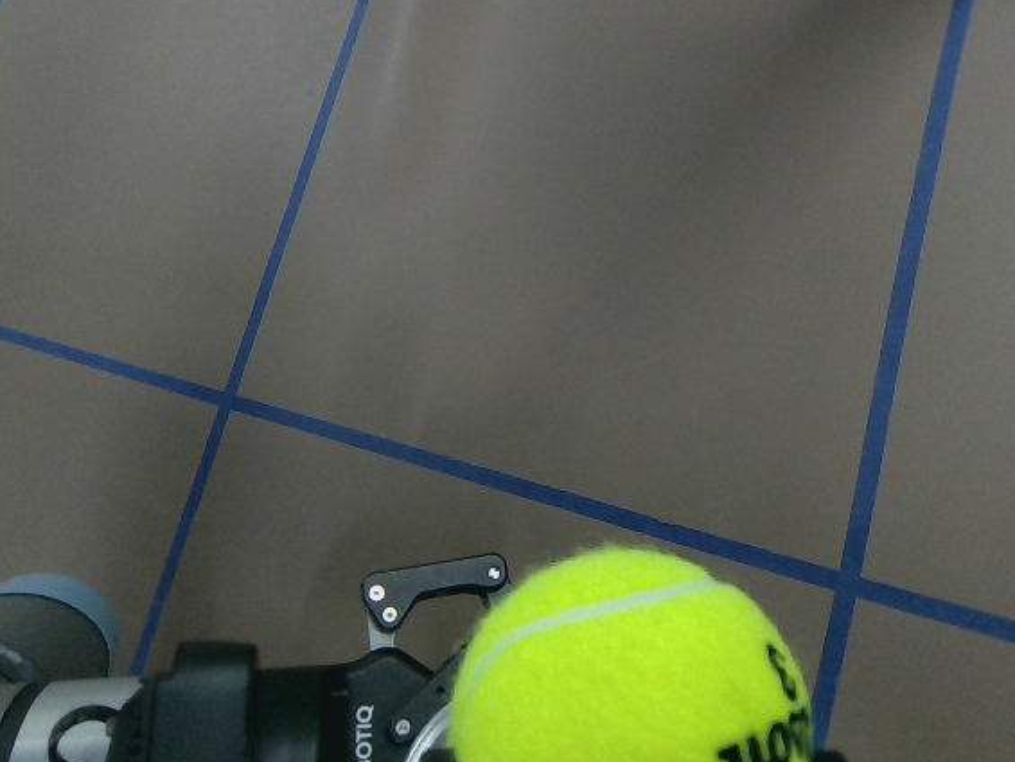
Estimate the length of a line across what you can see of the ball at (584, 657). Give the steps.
Real span ~ 5.4 cm
Edges: (464, 657), (793, 657)
Span in the image = 793 - 464 = 329 px
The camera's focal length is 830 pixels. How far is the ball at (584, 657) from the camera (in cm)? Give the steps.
Depth = focal length * real span / span in the image = 830 * 5.4 / 329 = 13.6 cm
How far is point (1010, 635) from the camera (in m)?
0.381
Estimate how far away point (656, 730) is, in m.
0.119
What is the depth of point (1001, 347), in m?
0.411
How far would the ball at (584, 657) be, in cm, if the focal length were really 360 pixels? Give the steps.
Depth = focal length * real span / span in the image = 360 * 5.4 / 329 = 5.9 cm
